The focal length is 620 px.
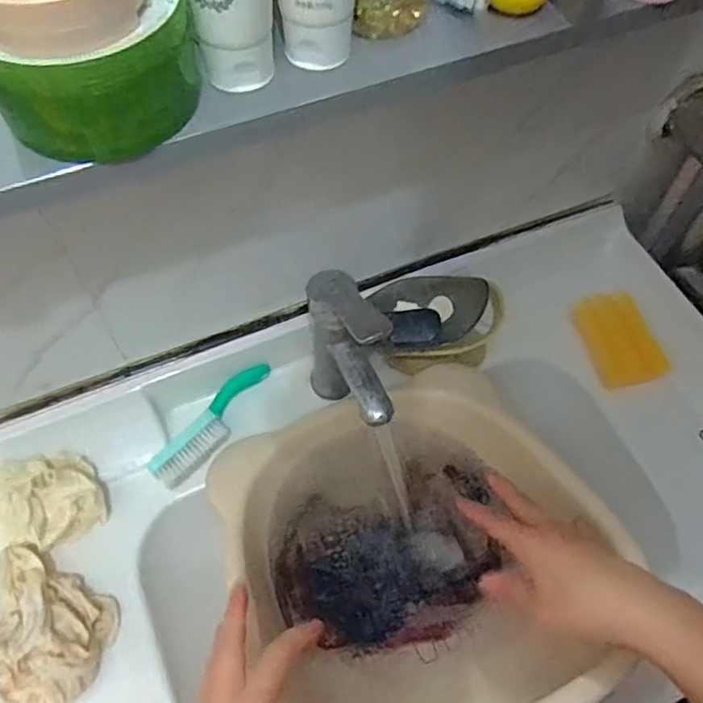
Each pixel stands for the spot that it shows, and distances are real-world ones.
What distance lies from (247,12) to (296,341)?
402 mm

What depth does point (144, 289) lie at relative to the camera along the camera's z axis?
1.804 ft

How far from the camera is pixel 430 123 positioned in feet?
1.810

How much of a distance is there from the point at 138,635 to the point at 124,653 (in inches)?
0.71

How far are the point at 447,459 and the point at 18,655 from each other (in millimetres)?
411

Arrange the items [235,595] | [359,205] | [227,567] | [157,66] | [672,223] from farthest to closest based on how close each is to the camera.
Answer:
[672,223] → [359,205] → [227,567] → [235,595] → [157,66]

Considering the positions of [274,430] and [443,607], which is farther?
[274,430]

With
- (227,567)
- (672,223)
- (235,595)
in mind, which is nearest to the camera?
(235,595)

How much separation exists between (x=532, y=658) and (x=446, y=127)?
482mm

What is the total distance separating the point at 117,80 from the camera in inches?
11.50

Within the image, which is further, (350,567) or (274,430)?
(274,430)

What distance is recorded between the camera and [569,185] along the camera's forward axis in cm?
73.5

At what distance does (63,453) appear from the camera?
1.961 feet

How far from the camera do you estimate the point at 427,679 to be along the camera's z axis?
1.804 ft

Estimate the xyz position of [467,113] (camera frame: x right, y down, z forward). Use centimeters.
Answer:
(10.5, -21.5, 55.7)

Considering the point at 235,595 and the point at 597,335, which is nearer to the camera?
the point at 235,595

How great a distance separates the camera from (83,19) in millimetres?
248

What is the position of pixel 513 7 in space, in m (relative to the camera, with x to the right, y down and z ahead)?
(0.094, -0.200, 0.359)

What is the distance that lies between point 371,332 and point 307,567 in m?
0.253

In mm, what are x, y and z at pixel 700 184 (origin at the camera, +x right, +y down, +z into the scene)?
(415, -199, 735)

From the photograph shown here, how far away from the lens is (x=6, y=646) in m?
0.484

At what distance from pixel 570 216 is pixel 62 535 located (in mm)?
655

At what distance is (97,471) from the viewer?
1.985ft
